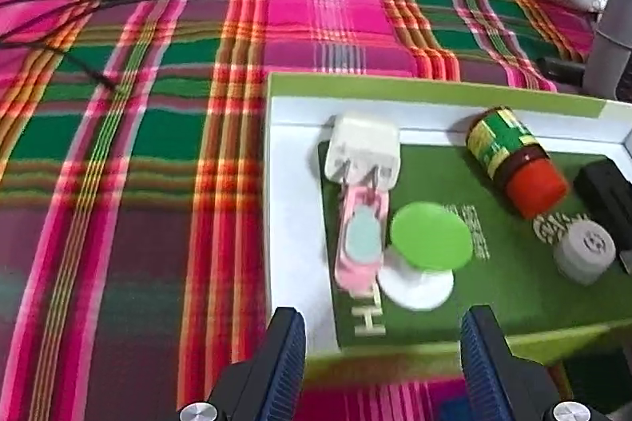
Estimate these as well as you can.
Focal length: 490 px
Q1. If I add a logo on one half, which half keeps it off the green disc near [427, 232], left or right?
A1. Left.

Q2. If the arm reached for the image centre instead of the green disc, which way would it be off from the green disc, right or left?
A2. Left.

